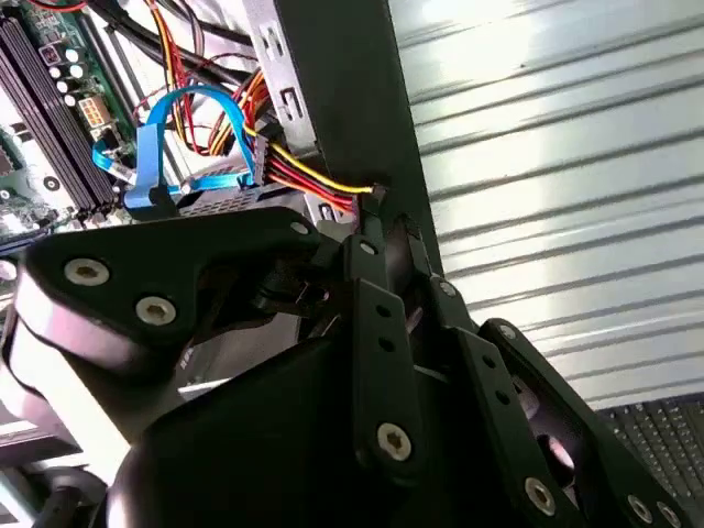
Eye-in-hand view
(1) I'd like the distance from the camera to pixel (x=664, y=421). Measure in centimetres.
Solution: Its depth is about 54.4 centimetres.
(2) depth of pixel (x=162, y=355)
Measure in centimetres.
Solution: Roughly 6.8 centimetres from the viewpoint.
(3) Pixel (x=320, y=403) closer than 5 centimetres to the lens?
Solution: No
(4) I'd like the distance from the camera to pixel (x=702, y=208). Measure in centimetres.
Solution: Depth: 36.1 centimetres.
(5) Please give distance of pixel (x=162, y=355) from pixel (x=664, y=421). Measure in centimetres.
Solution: Looks like 66.6 centimetres.
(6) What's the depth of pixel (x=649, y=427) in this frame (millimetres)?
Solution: About 549 millimetres.
